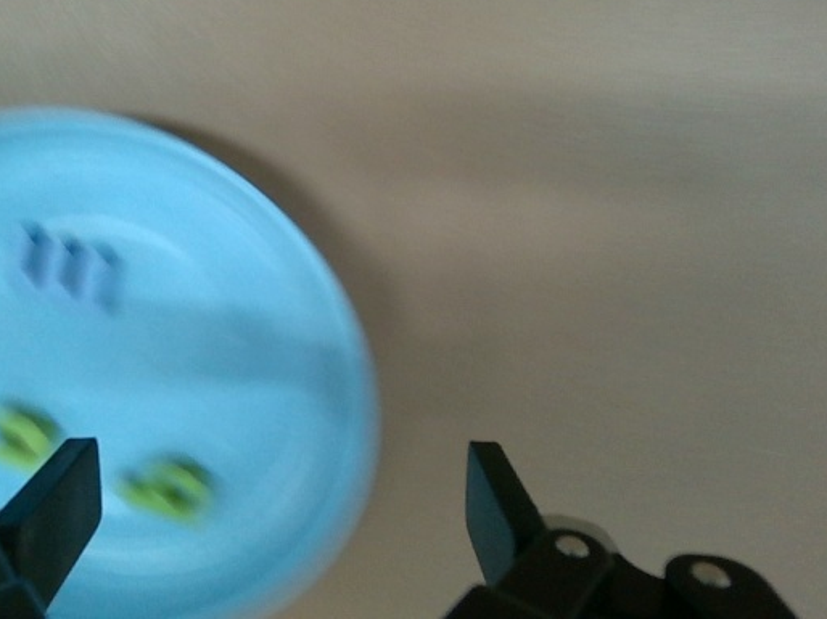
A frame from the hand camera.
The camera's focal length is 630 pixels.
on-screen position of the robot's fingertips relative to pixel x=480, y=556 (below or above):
above
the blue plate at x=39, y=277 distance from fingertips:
12.2 cm
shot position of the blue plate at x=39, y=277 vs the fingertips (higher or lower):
higher
